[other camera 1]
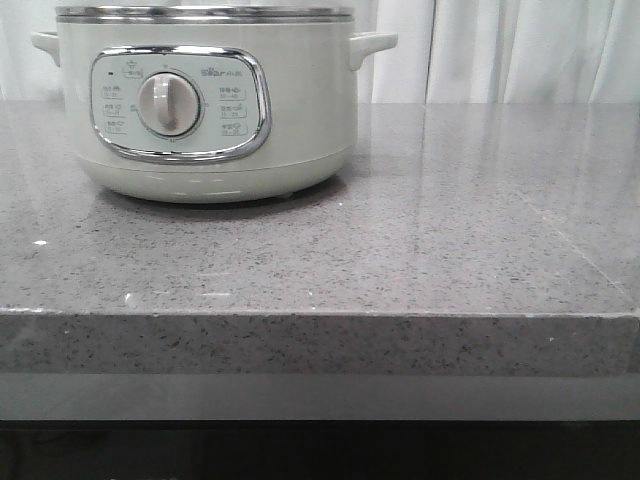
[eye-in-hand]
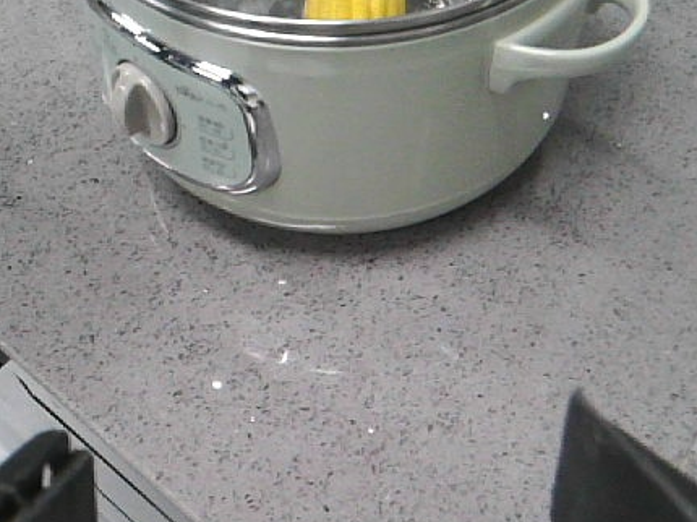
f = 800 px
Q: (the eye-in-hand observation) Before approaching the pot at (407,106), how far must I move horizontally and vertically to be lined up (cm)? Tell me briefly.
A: 3.7 cm right and 1.7 cm up to line up with the pot at (407,106).
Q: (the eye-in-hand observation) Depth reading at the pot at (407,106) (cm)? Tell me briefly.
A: 32.2 cm from the camera.
